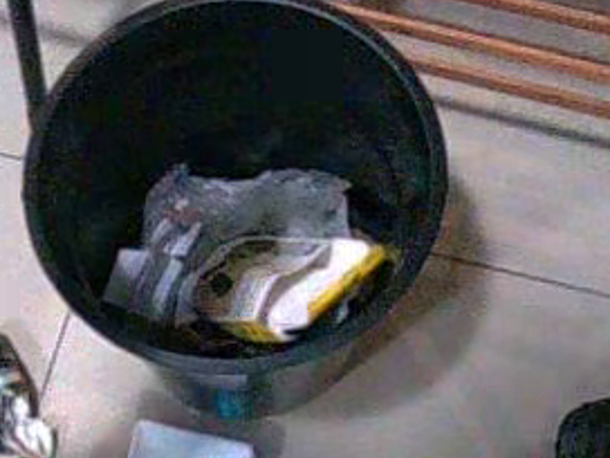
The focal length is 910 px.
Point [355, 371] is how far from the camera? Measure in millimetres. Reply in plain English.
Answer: Maybe 752 mm.
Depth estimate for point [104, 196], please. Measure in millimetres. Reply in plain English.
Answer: 677 mm, roughly.
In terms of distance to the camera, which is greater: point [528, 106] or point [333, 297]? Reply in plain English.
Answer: Farther: point [528, 106]
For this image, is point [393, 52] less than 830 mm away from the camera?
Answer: Yes
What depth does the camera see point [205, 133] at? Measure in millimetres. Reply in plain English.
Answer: It's 725 mm away.
